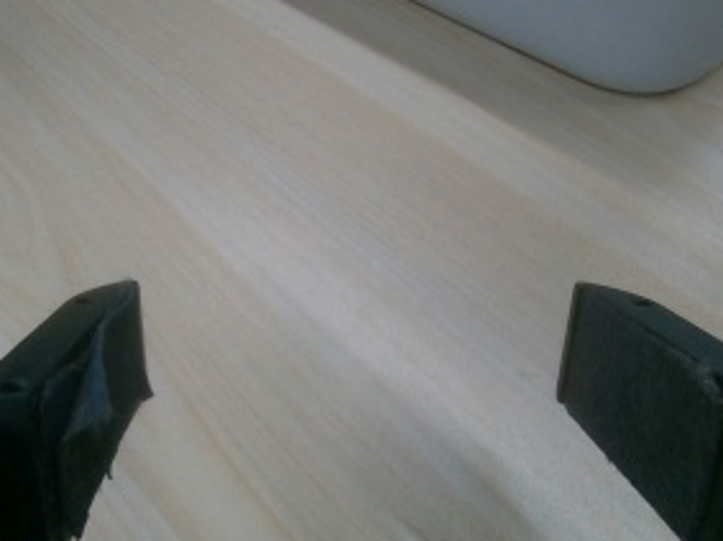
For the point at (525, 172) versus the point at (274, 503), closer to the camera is the point at (274, 503).
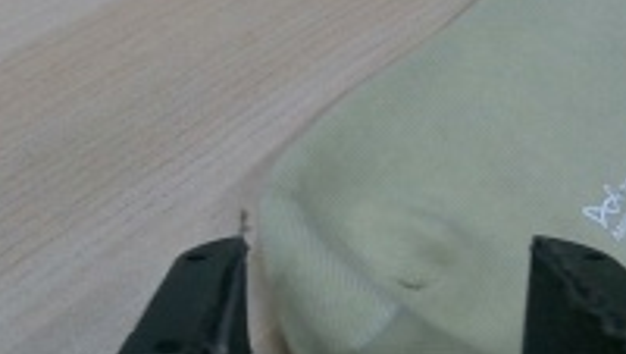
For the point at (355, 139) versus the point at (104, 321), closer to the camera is the point at (104, 321).
